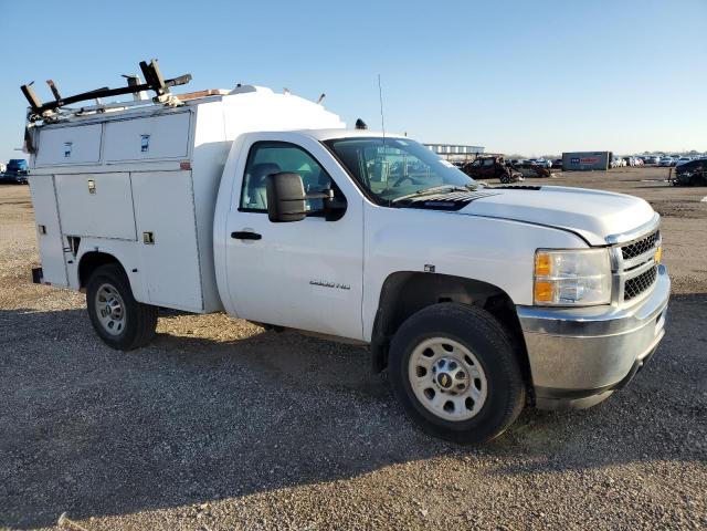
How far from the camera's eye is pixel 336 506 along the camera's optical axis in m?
3.08

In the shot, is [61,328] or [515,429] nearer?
[515,429]

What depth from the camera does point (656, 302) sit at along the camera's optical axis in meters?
3.63

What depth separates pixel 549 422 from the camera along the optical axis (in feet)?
12.8

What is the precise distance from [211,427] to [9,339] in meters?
3.63

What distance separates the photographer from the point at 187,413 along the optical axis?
4.26m

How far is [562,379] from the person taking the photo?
3.27 m

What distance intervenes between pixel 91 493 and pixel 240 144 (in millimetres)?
2786

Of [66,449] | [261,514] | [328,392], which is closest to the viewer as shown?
[261,514]

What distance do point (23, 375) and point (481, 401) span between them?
4182mm

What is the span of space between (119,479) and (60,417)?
46.5 inches

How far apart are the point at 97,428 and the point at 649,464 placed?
3.70 meters

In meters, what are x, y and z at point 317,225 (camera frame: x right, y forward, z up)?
(-0.26, 4.11, 0.30)

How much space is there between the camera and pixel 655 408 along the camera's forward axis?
13.3ft

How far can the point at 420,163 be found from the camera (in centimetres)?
464

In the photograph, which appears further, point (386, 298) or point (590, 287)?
point (386, 298)

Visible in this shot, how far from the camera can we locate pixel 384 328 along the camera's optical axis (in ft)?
13.0

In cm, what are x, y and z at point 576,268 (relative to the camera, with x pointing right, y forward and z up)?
(126, 317, -2)

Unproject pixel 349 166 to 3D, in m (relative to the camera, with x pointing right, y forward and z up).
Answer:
(-0.03, 4.13, 0.73)

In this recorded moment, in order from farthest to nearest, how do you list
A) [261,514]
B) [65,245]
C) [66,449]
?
[65,245] > [66,449] > [261,514]

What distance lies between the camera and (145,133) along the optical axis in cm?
505

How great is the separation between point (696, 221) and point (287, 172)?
1404 centimetres

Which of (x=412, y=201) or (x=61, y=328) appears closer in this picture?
(x=412, y=201)
